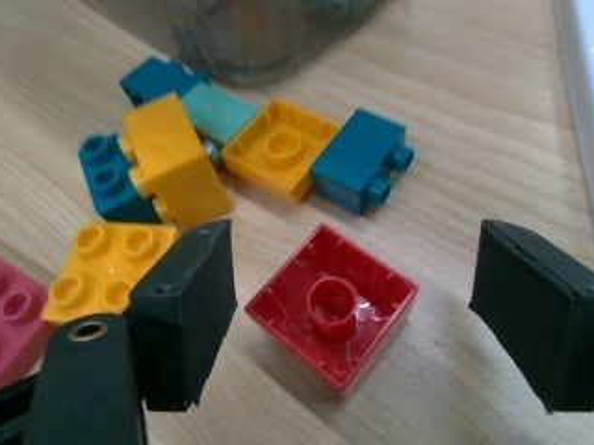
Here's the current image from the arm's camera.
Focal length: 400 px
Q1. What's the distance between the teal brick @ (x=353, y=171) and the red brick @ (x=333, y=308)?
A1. ~45 millimetres

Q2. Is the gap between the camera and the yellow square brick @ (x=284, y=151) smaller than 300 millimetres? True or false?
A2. True

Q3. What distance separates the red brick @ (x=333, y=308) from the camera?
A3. ~110 millimetres

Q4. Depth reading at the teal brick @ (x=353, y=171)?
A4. ~128 millimetres

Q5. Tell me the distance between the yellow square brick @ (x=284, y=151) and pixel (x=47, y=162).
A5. ~103 millimetres

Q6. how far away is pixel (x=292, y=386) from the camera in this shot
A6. ~113 millimetres

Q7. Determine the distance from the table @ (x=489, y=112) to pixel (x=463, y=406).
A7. ~108 millimetres

